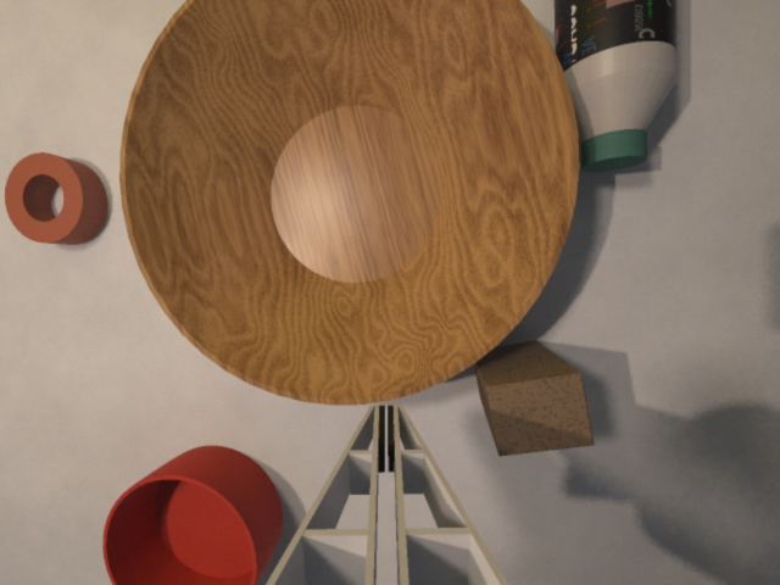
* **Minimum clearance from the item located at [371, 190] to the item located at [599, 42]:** 2 cm
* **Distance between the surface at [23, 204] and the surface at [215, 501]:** 25 cm
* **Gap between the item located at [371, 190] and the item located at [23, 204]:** 8 cm
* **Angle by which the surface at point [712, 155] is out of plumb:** 90 degrees
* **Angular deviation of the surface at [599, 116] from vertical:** 39 degrees
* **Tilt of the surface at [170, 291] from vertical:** 38 degrees
